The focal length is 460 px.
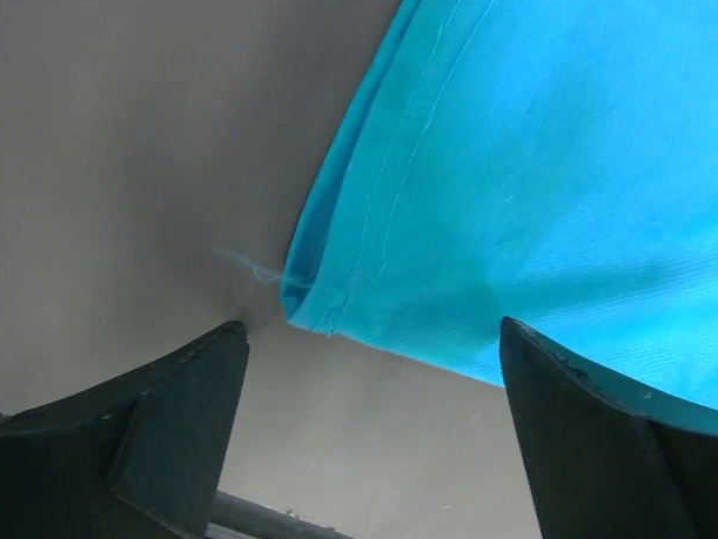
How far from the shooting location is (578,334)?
0.534ft

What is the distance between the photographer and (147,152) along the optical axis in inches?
5.09

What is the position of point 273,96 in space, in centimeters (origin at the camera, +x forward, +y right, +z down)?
(12.7, -2.4, -4.8)

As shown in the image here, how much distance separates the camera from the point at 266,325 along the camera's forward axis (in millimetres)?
154

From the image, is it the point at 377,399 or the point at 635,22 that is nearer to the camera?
the point at 635,22

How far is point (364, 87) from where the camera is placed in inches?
5.04

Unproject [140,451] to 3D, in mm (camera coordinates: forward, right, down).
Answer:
(83, -40, 33)

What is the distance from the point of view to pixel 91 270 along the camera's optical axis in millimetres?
141

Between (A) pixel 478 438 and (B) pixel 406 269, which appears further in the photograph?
(A) pixel 478 438

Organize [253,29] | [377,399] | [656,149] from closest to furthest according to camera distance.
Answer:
[253,29] < [656,149] < [377,399]

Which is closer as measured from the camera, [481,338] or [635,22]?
[635,22]

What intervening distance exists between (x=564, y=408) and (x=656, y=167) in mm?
92

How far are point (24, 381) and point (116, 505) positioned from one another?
0.10 m

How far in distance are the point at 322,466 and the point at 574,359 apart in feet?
0.38

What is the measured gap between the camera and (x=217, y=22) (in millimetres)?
119

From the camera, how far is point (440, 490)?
7.58 inches

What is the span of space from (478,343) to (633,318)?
5.8 cm

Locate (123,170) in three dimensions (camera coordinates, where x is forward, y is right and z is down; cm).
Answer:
(13.1, -6.7, -2.8)

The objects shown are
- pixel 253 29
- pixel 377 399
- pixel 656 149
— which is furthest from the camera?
pixel 377 399

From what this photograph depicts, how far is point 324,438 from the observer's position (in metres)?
0.17

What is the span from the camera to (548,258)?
15.1 cm

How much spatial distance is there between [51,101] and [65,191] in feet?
0.08

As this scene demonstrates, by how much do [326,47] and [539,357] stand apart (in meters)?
0.10
